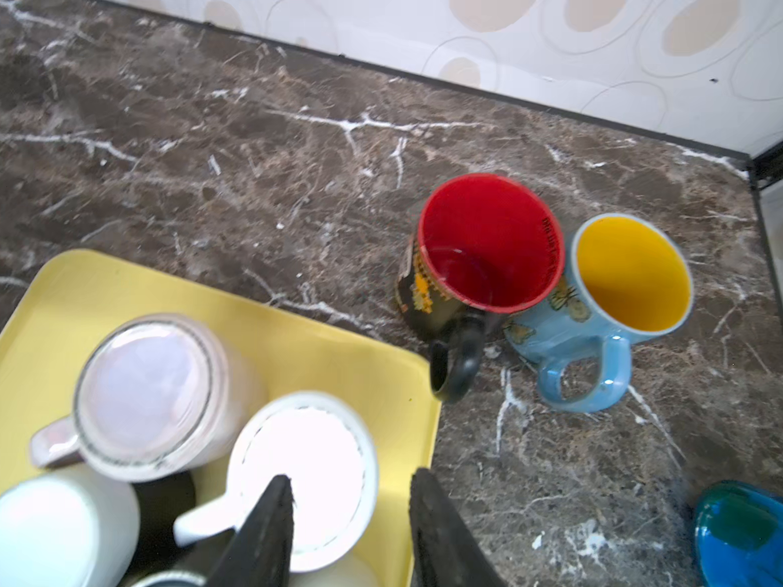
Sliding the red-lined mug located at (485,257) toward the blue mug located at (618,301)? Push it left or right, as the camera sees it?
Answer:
right
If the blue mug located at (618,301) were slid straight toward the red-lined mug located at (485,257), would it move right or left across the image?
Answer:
left
